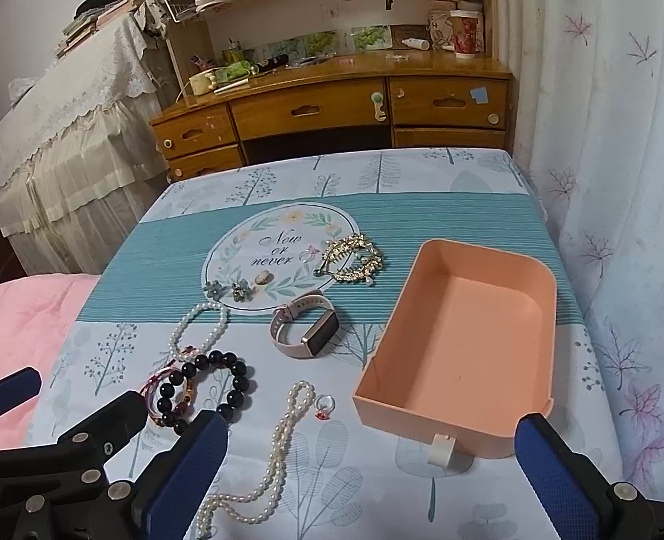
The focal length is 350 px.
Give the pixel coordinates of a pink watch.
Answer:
(307, 330)

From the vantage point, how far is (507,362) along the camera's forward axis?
0.262 meters

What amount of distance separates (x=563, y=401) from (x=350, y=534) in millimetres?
197

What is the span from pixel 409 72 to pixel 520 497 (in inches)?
38.44

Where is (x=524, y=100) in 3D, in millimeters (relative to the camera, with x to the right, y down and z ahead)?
(461, -445, 711)

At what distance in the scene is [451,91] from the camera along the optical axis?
84.9 cm

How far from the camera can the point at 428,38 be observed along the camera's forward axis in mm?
1142

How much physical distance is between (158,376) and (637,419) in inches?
24.38

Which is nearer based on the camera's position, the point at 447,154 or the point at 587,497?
the point at 587,497

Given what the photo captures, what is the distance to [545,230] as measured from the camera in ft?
1.231

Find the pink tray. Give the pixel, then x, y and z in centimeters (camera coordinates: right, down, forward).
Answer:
[538, 299], at (19.5, 2.3, 29.1)

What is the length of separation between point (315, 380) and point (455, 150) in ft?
1.521

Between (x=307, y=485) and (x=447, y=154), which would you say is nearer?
(x=307, y=485)

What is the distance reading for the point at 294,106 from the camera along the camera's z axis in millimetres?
986

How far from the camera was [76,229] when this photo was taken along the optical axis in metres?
1.359

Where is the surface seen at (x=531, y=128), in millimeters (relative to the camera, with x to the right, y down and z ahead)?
(458, -357, 691)

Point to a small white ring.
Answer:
(326,402)

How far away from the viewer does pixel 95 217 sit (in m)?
1.301

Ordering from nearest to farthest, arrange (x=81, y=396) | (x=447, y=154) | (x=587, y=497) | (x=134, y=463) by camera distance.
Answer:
1. (x=587, y=497)
2. (x=134, y=463)
3. (x=81, y=396)
4. (x=447, y=154)

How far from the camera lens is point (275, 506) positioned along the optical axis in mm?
215
